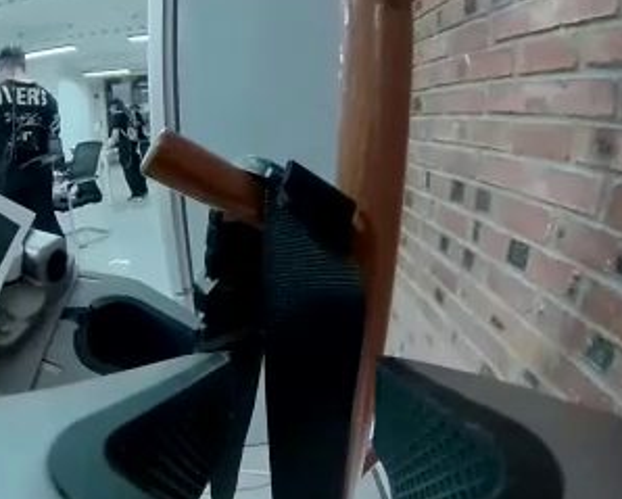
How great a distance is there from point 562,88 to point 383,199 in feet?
1.272

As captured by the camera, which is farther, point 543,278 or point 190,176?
point 543,278

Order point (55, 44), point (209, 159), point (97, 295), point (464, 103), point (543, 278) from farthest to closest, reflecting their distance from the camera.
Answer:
1. point (55, 44)
2. point (464, 103)
3. point (543, 278)
4. point (97, 295)
5. point (209, 159)

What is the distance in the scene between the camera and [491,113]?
0.446 meters

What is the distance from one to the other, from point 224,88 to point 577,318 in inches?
28.85

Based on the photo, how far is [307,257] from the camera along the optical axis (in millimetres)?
104

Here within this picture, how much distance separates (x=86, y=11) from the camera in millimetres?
3121

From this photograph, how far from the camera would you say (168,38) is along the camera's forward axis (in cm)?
53.5

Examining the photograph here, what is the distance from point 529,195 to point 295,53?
21.01 inches

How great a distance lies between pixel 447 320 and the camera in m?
0.648

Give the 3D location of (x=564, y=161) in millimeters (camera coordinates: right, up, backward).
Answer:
(326, 104, -329)

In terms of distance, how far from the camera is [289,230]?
104mm

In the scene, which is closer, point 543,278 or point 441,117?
point 543,278

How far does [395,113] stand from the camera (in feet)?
0.375

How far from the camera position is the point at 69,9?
294.8 centimetres

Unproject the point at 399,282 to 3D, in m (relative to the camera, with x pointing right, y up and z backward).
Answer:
(0.250, -0.097, -0.874)

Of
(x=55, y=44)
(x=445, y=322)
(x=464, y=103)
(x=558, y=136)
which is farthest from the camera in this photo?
(x=55, y=44)

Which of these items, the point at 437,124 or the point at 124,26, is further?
the point at 124,26

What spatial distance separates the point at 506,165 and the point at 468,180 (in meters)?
0.100

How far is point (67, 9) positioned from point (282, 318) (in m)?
5.474

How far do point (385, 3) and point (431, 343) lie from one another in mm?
748

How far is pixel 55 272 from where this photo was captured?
5.62 inches

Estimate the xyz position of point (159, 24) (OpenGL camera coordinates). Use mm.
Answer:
(-319, 463, -518)
